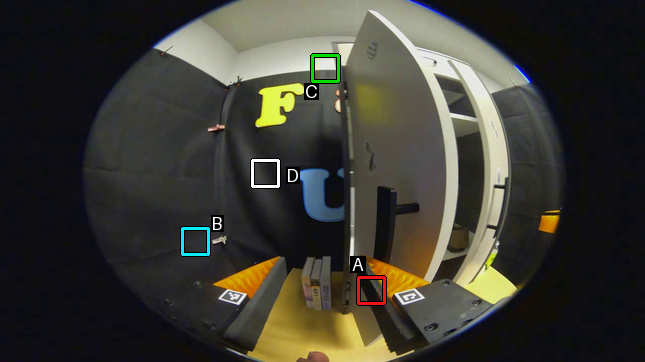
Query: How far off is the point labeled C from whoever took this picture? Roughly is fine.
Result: 0.83 m.
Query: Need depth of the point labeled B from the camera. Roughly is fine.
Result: 0.55 m.
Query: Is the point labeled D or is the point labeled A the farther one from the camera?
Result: The point labeled D.
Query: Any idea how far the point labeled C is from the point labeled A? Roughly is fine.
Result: 1.23 m.
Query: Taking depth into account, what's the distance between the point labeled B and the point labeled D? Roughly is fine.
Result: 0.58 m.
